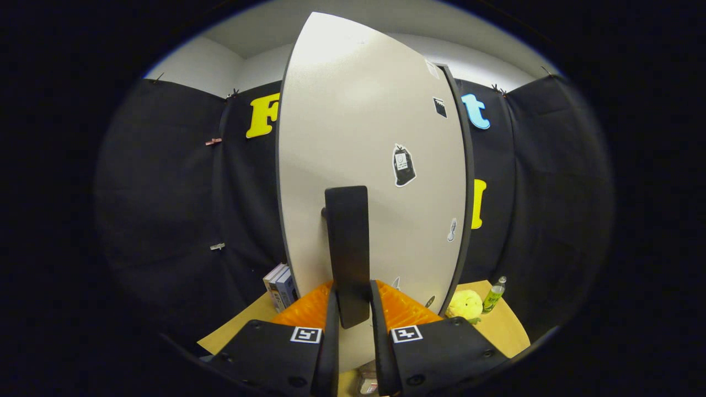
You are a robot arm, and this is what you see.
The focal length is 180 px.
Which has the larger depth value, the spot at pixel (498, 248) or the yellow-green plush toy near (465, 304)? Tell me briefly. That's the spot at pixel (498, 248).
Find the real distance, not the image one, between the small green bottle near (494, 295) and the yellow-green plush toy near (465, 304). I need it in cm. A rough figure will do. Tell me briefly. 13 cm or so.
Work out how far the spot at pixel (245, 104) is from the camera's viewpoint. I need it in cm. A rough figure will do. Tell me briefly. 73 cm.
